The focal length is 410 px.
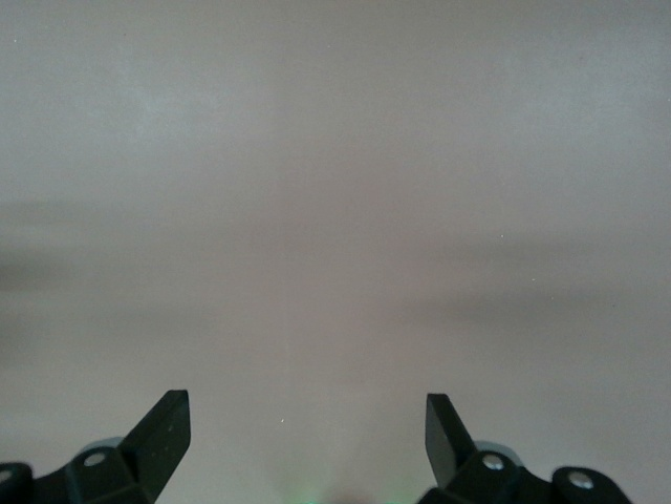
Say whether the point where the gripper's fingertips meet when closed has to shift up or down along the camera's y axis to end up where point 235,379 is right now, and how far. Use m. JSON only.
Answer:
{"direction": "down", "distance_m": 0.130}

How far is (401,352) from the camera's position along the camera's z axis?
0.60 meters

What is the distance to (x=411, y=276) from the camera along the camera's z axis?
57.2 cm

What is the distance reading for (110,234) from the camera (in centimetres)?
56.1

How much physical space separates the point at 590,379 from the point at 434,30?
54.5cm

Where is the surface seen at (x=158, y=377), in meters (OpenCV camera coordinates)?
(-0.271, 0.187, 0.610)

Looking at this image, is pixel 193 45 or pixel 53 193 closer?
pixel 193 45

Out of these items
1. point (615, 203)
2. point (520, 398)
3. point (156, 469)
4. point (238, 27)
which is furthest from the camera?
point (520, 398)

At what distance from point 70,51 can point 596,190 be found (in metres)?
0.71

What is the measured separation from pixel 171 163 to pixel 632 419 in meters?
0.78

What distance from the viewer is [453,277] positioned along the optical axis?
22.53 inches

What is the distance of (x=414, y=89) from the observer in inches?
20.36

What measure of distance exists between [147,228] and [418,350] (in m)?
0.42

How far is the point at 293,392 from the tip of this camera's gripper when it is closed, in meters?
0.48

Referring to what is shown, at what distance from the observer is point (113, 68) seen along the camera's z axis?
0.51 metres

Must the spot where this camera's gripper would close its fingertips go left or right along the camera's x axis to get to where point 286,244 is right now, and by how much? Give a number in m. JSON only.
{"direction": "left", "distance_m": 0.060}

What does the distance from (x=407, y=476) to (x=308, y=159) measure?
0.52m

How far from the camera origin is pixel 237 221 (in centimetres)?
55.5

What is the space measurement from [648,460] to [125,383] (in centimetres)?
82.4

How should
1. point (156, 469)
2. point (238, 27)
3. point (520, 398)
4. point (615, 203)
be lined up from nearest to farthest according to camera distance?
point (156, 469) < point (238, 27) < point (615, 203) < point (520, 398)

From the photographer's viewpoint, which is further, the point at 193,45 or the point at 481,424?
the point at 481,424

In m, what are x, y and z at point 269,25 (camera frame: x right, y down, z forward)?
(-0.085, -0.283, 0.501)

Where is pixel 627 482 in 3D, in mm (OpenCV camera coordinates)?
(464, 367, 646)

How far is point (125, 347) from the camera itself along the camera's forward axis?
59.9cm

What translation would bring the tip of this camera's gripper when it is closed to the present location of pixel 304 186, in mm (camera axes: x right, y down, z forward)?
(-34, -150, 380)

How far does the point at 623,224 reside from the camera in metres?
0.55

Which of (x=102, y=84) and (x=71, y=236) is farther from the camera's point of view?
(x=71, y=236)
